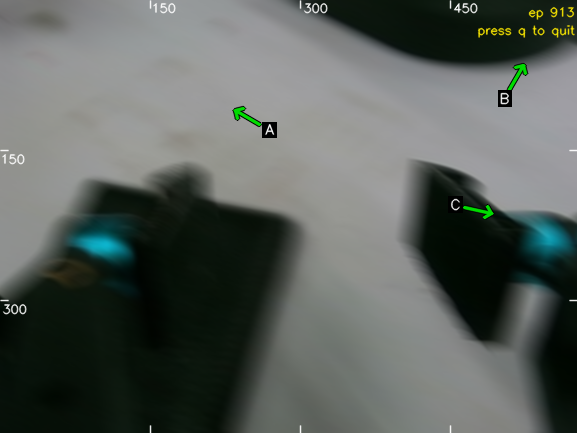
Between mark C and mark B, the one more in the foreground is mark C.
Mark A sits 22.2 cm from the camera.
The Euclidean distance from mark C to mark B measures 18.0 cm.
